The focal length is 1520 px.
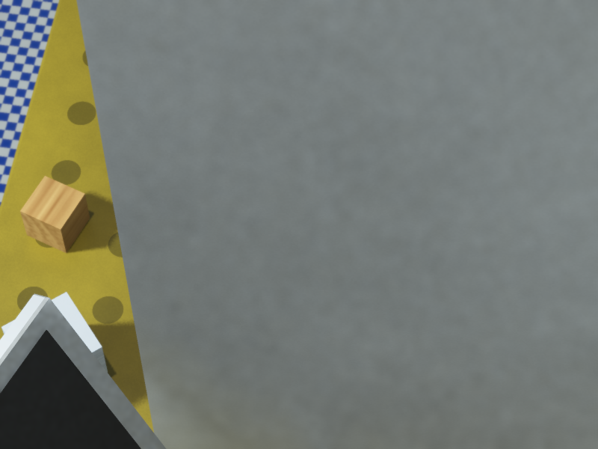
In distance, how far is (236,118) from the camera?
18.23 inches

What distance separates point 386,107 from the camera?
1.469 feet

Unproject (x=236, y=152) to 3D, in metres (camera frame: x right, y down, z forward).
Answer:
(-0.020, -0.023, 0.479)

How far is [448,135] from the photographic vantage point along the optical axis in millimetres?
456

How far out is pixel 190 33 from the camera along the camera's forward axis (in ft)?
1.411

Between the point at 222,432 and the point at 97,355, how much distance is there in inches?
3.26

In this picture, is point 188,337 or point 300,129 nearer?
point 300,129

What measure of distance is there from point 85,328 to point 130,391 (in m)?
0.043

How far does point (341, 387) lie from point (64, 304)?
173 mm

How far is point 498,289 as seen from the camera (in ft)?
1.743

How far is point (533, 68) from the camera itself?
1.388 feet

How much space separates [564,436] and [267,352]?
13.1 centimetres

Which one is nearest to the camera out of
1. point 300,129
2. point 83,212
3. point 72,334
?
point 300,129

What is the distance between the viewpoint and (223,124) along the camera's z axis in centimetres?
46.7

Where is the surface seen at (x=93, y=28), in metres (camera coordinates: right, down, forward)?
(-0.059, -0.056, 0.434)

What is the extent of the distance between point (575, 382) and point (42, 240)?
1.034 feet

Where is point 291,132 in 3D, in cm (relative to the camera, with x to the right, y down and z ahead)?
(-0.2, -2.8, 46.5)

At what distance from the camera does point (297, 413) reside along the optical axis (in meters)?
0.645

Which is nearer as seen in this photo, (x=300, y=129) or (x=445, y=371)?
(x=300, y=129)

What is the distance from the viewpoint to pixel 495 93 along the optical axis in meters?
0.435

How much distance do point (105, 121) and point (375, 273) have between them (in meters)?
0.116

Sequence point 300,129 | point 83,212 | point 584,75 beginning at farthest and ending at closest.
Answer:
point 83,212, point 300,129, point 584,75

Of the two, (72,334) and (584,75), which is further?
(72,334)
